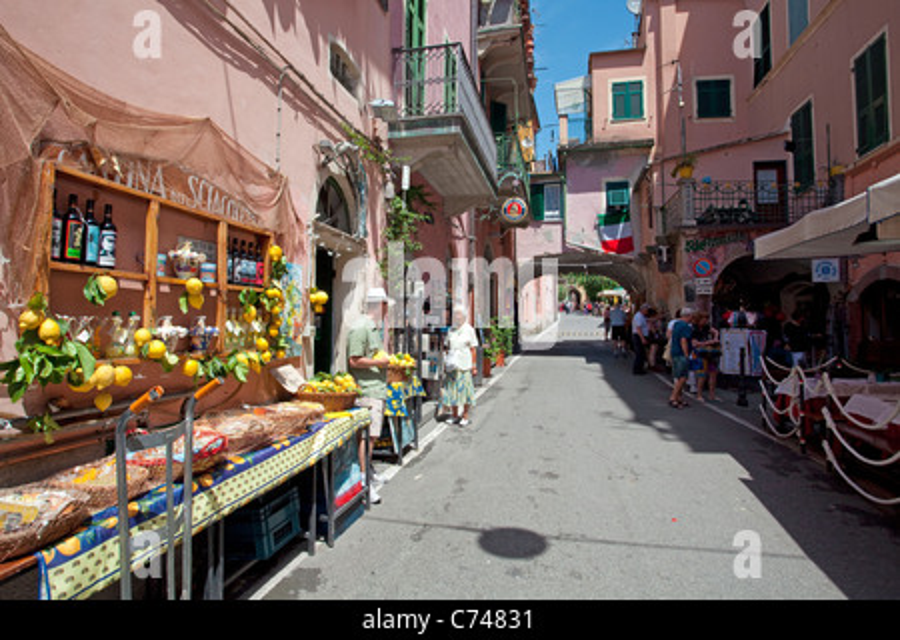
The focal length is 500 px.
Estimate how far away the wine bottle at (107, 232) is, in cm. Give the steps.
Opposite edges: (109, 204), (106, 268)
Actual span ≈ 36.5 cm
Apparent span = √((109 − 106)² + (268 − 204)²) = 64 px
Depth = focal length × actual span / apparent span = 500 × 36.5 / 64 = 285.2 cm
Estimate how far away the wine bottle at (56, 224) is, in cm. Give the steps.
Opposite edges: (58, 190), (55, 260)
Actual span ≈ 35.6 cm
Apparent span = √((58 − 55)² + (260 − 190)²) = 70 px
Depth = focal length × actual span / apparent span = 500 × 35.6 / 70 = 254.3 cm
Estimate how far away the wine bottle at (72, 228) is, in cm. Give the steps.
Opposite edges: (74, 194), (71, 262)
Actual span ≈ 36.0 cm
Apparent span = √((74 − 71)² + (262 − 194)²) = 68 px
Depth = focal length × actual span / apparent span = 500 × 36.0 / 68 = 264.7 cm
